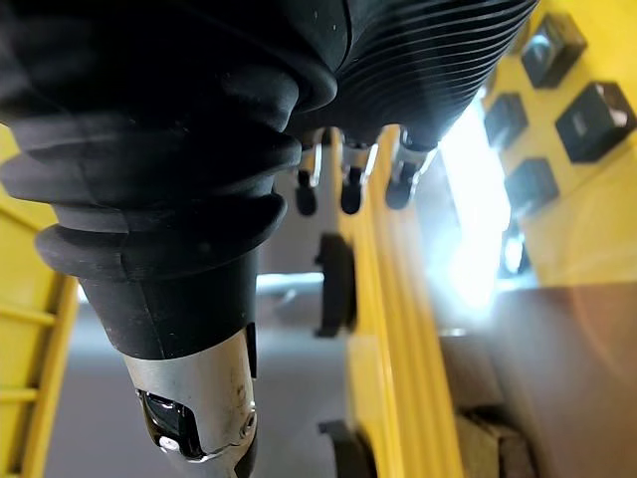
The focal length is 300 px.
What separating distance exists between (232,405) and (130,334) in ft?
0.11

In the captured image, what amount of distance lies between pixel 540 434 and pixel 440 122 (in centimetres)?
51.8

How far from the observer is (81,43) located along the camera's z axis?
37mm

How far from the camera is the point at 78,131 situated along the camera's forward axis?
0.148 feet

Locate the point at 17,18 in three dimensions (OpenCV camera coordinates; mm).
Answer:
(-34, -27, 34)

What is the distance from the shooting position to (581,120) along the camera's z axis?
0.58m

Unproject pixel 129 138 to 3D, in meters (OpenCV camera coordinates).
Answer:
(-0.027, -0.017, 0.046)

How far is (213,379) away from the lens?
0.07m

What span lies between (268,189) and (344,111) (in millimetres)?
45

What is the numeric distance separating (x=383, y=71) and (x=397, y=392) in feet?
0.96

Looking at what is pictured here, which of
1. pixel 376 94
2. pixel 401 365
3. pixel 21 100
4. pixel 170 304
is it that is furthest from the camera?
pixel 401 365

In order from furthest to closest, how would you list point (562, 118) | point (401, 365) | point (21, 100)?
point (562, 118) → point (401, 365) → point (21, 100)

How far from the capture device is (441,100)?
9.4 centimetres

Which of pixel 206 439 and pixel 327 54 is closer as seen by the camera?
pixel 327 54

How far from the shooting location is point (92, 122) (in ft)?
0.14

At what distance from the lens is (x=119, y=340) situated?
2.58 inches

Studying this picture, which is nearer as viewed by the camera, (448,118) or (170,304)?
(170,304)

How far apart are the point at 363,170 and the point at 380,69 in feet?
0.29

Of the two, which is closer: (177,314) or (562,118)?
(177,314)

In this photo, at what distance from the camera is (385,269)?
343 millimetres

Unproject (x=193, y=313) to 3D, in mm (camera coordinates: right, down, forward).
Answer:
(-25, 13, 65)

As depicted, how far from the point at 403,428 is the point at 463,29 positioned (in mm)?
312

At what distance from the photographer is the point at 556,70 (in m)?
0.62
